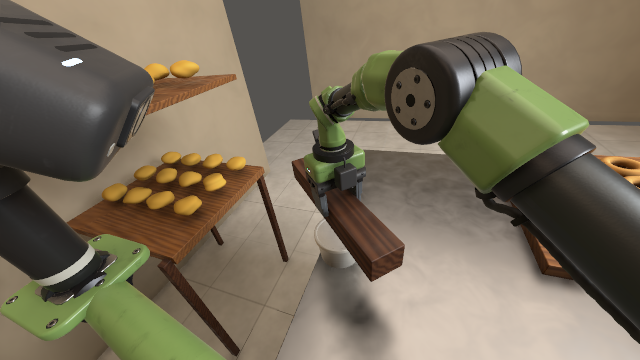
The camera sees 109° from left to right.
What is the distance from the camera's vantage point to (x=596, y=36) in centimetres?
225.1

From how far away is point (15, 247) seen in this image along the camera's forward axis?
121mm

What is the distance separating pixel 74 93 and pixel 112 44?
150.7cm

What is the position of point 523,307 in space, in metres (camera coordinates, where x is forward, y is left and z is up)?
(0.399, -0.351, -0.220)

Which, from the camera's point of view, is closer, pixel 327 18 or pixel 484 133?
pixel 484 133

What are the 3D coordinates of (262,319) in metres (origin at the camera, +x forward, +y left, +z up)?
(1.259, 0.312, -0.758)

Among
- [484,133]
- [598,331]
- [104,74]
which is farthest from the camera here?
[598,331]

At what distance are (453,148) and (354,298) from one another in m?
0.392

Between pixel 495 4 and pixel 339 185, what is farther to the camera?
pixel 495 4

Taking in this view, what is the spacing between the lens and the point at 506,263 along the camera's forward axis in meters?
0.468

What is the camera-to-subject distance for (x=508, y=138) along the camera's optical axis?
0.117 meters

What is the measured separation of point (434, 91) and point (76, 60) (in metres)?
0.169

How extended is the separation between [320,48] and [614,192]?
11.625ft

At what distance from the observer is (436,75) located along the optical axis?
0.133m

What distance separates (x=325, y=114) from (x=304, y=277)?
131.4 cm

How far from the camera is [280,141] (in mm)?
3152

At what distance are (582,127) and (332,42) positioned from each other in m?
3.453

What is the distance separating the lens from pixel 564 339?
357mm

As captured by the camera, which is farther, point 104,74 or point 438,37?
point 438,37

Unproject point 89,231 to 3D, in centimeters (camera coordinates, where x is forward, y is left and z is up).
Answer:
(88.4, 88.0, -19.7)

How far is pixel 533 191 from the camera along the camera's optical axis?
117 mm

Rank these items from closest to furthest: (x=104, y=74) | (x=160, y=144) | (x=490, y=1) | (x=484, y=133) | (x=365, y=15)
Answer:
1. (x=104, y=74)
2. (x=484, y=133)
3. (x=160, y=144)
4. (x=490, y=1)
5. (x=365, y=15)

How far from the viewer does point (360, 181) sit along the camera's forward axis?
0.422 metres
